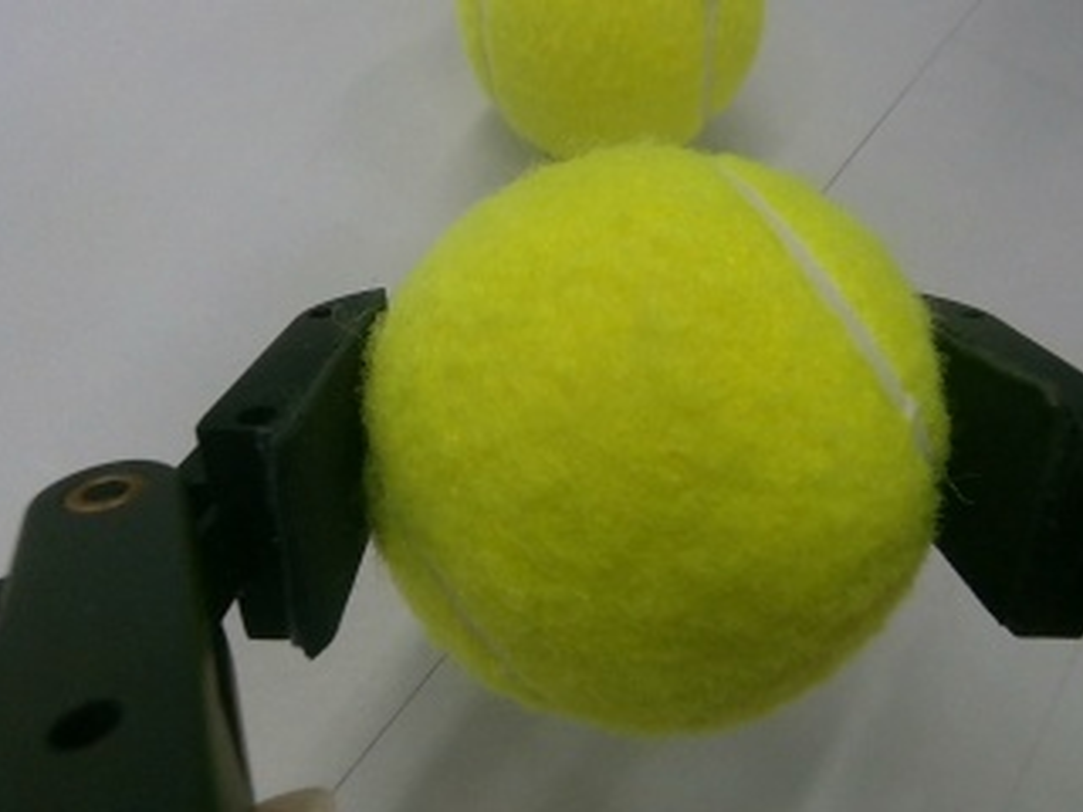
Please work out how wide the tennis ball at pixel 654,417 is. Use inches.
2.5 in

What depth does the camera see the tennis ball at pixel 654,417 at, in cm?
7.0 cm

